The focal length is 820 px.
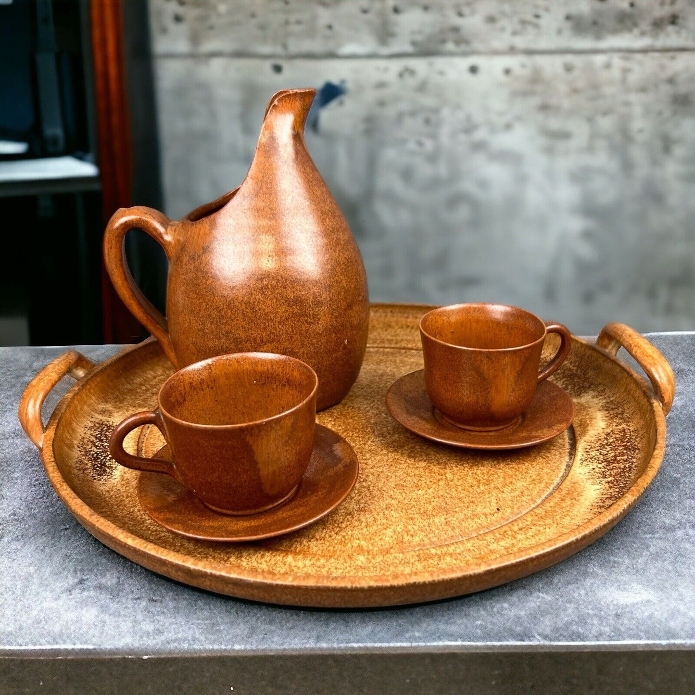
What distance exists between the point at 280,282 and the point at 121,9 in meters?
1.03

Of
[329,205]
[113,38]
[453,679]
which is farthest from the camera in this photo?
[113,38]

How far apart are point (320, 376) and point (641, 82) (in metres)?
1.13

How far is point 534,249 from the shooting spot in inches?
62.3

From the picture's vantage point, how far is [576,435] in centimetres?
62

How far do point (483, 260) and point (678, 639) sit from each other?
122 cm

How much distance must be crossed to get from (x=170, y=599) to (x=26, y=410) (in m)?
0.19

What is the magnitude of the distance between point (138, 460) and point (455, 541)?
200mm

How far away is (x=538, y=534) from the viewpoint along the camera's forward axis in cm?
50

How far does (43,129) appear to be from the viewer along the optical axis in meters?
1.49

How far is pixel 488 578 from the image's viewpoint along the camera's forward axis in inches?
17.4

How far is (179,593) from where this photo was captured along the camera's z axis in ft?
1.55

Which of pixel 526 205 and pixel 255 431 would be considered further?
pixel 526 205

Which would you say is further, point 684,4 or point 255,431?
point 684,4

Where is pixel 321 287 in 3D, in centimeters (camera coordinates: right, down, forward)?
(-2, -4, 61)

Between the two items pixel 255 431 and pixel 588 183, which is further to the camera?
pixel 588 183

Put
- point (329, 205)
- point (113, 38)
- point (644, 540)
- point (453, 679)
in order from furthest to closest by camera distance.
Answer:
1. point (113, 38)
2. point (329, 205)
3. point (644, 540)
4. point (453, 679)

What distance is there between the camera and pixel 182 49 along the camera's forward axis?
4.76 ft

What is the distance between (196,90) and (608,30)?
74cm

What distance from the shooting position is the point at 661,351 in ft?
2.77

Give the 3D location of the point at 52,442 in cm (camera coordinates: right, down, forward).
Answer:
(-21, 7, 57)

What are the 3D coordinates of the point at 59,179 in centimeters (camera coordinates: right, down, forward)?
(-54, -32, 154)

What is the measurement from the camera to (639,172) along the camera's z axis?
154cm
